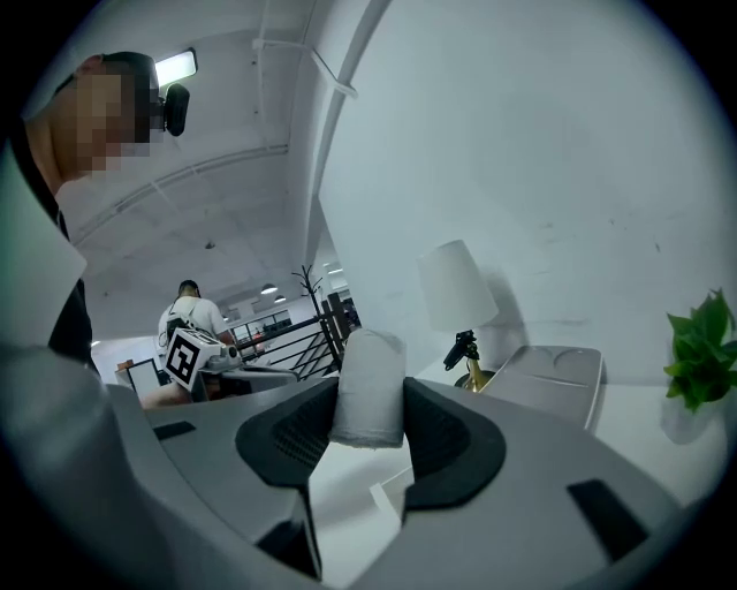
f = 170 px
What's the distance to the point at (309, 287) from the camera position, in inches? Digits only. 89.2
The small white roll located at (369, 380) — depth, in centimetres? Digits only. 9.5
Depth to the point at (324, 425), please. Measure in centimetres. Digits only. 8.3
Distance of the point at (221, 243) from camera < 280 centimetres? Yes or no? No
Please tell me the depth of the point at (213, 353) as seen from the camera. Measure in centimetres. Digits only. 19.6
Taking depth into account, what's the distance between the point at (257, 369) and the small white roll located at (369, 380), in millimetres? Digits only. 237
